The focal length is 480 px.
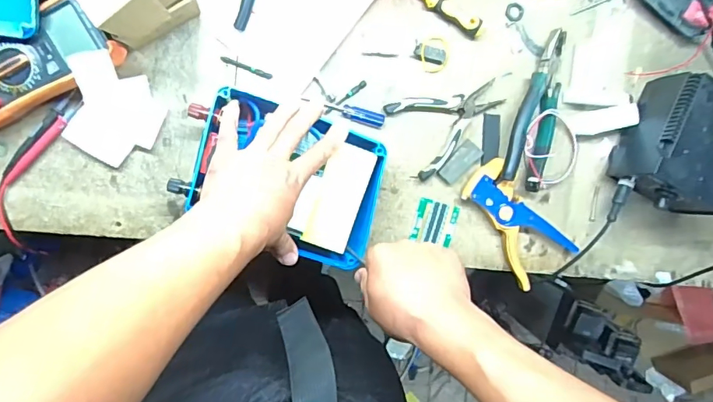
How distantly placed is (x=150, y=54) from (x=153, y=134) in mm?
94

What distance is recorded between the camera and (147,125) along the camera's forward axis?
0.552 metres

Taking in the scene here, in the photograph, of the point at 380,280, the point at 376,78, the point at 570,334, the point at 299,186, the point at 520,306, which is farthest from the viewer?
the point at 520,306

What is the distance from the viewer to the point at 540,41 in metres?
0.609

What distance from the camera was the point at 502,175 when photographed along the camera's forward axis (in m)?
0.596

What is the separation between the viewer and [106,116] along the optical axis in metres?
0.531

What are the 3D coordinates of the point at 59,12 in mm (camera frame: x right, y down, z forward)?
(-315, -199, 491)

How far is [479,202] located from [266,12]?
35.0 cm

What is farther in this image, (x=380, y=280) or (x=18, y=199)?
(x=18, y=199)

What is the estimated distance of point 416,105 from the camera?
587 millimetres

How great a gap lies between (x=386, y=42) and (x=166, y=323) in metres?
0.438

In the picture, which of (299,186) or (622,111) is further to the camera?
(622,111)

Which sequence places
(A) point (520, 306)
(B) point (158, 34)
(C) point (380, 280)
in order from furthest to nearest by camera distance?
(A) point (520, 306) → (B) point (158, 34) → (C) point (380, 280)

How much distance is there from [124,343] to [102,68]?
0.372 metres

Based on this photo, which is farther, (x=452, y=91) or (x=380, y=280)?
(x=452, y=91)

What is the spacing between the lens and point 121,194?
56.2cm

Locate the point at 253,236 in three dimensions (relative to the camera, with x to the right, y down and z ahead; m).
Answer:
(-0.082, 0.028, 0.375)

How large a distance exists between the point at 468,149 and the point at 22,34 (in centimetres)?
51.3

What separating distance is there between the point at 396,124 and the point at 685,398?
1555 mm

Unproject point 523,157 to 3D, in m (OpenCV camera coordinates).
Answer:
(0.209, -0.055, 0.600)

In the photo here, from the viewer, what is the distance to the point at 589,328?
106.2 cm

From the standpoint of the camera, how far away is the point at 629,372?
1.033 metres

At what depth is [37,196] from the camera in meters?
0.549
